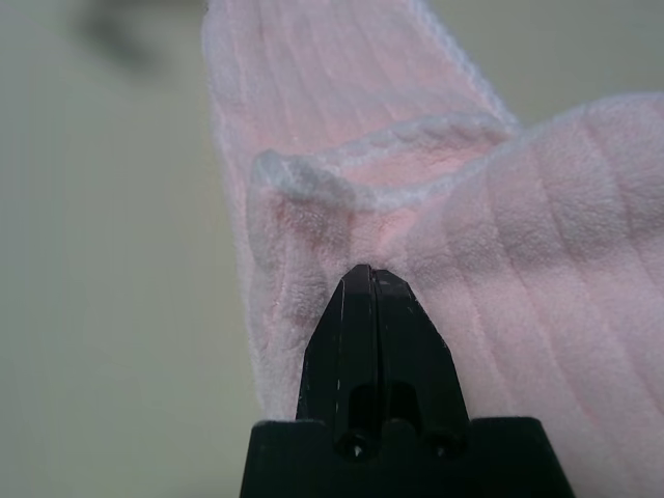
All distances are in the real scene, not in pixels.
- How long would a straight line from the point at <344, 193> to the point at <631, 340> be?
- 8.9 cm
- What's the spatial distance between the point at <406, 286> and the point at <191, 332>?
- 6.5 cm
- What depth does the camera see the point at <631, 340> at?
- 10.7 cm
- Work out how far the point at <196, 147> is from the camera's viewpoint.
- 16.0 cm
